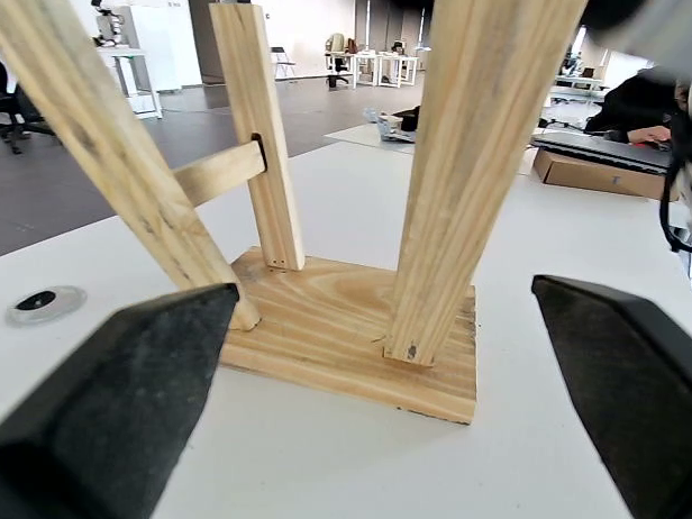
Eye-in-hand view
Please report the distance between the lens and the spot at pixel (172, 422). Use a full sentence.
The scene depth at the spot at pixel (172, 422) is 7.0 cm.
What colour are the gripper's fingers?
The gripper's fingers are black.
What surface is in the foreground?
A white tabletop
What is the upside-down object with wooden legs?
It looks like a small wooden stool.
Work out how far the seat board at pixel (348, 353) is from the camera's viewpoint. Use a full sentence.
The photo places the seat board at pixel (348, 353) at a depth of 23.9 cm.
